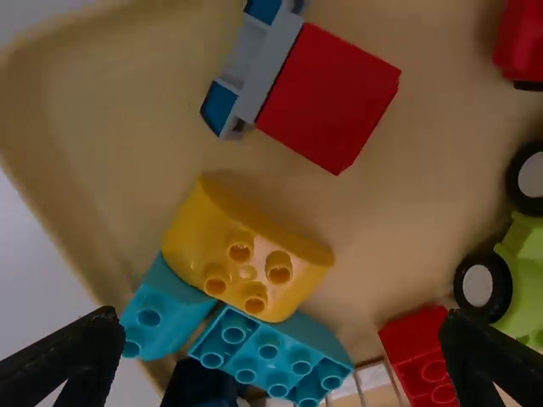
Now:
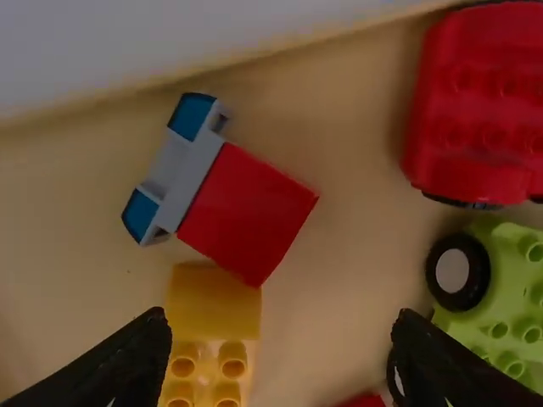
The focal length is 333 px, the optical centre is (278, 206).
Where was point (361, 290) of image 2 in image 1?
[434, 198]
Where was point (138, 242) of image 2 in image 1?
[218, 134]
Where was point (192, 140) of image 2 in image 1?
[270, 23]
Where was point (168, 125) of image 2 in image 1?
[245, 11]
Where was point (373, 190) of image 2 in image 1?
[455, 87]
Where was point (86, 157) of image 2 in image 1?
[164, 54]
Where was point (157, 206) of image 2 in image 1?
[235, 96]
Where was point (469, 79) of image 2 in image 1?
out of view
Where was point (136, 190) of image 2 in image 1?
[214, 82]
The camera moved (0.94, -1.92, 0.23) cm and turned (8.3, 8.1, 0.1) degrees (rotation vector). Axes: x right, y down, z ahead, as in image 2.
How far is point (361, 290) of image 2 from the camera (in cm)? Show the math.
In image 1: (434, 198)
Lens distortion: small
With the camera's turn undone = (434, 198) rotated by (-8.3, -8.1, -0.1) degrees = (381, 245)
Disparity in y = 245 - 290 = -45 px
Pixels from centre = 245 - 206 = 39 px
Depth = (focal length × move down - pixels from centre × move ahead) / disparity = (333 × (-1.92) - 39 × 0.23) / (-45) = (-639.36 - 8.97) / (-45) = -648.33 / (-45) = 14.4 cm
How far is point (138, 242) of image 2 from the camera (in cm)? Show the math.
In image 1: (218, 134)
Lens distortion: small
With the camera's turn undone = (218, 134) rotated by (-8.3, -8.1, -0.1) degrees = (169, 182)
Disparity in y = 182 - 242 = -60 px
Pixels from centre = 182 - 206 = -24 px
Depth = (focal length × move down - pixels from centre × move ahead) / disparity = (333 × (-1.92) - (-24) × 0.23) / (-60) = (-639.36 - (-5.52)) / (-60) = -633.84 / (-60) = 10.6 cm
